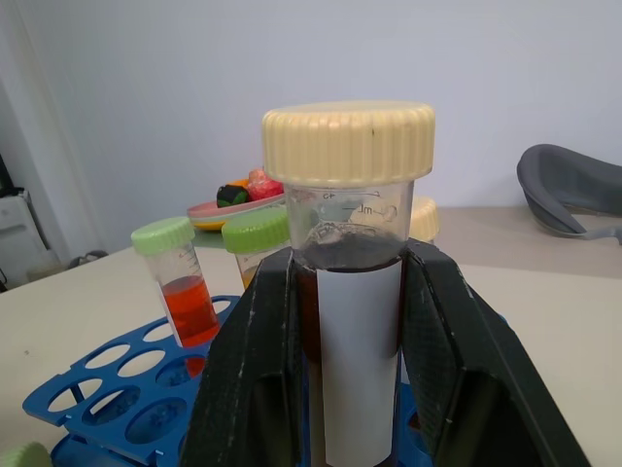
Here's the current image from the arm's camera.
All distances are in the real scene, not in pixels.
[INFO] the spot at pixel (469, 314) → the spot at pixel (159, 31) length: 90.3 cm
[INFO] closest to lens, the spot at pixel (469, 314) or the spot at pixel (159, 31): The spot at pixel (469, 314)
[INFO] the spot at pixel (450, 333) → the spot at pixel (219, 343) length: 3.7 cm
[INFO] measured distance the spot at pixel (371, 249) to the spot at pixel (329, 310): 1.5 cm
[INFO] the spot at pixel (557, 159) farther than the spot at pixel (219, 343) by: 36.3 cm
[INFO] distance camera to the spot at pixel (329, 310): 7.7 cm
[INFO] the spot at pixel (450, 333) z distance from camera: 6.1 cm
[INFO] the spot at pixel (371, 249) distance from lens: 7.4 cm
